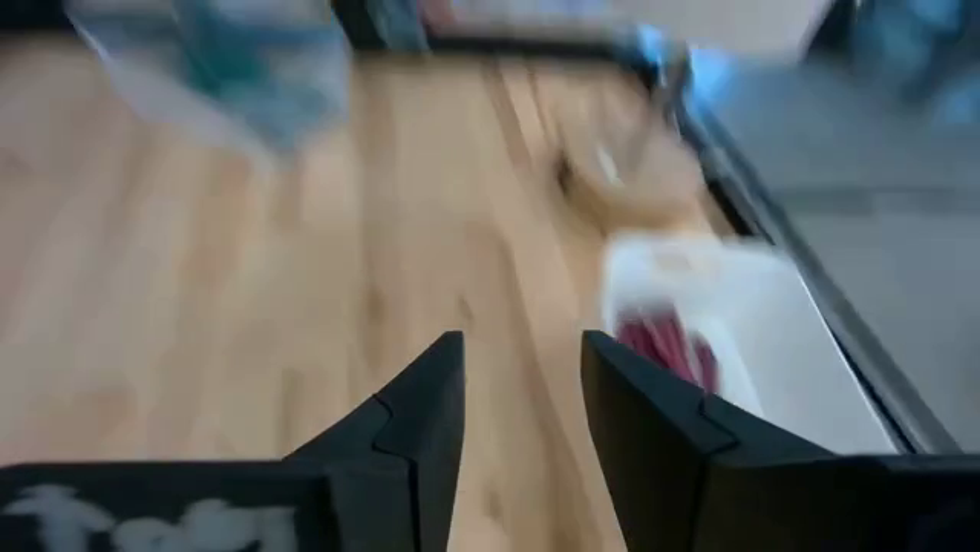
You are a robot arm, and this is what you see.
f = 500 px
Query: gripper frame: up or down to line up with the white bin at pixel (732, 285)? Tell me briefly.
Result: The gripper should go down.
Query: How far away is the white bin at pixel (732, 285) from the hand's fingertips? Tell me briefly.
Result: 320 mm away.
